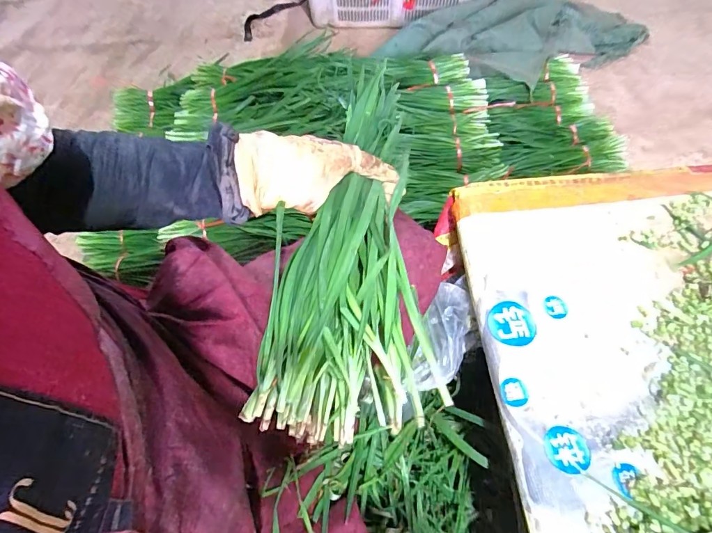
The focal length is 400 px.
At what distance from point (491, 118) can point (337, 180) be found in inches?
30.08

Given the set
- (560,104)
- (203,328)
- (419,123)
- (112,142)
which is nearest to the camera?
(112,142)

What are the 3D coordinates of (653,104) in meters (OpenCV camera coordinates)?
(0.858, -0.470, 1.156)

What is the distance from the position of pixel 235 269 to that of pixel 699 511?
47.0 cm

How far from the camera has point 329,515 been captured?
376mm

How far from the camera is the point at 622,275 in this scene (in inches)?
19.35

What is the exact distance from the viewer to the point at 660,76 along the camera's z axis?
1209mm

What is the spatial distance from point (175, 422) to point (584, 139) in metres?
1.04

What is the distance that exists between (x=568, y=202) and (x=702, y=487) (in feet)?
1.15

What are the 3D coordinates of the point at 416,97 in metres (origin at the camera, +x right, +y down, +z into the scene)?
(0.146, -0.411, 0.970)

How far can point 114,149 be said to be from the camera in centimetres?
31.1

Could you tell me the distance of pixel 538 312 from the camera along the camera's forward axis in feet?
1.54

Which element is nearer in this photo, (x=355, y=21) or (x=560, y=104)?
(x=560, y=104)

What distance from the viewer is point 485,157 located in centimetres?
88.4

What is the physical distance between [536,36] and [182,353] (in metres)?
1.43

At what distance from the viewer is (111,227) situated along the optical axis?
332 mm

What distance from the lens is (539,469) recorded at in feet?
1.23

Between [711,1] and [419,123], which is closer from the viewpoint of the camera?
[419,123]

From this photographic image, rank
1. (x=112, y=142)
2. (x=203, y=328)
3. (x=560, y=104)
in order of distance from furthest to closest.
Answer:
(x=560, y=104)
(x=203, y=328)
(x=112, y=142)

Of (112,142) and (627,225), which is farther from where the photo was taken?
(627,225)

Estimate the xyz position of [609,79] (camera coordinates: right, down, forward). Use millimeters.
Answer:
(763, -562, 1203)

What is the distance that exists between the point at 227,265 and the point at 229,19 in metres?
1.42

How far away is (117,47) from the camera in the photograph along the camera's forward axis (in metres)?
1.34
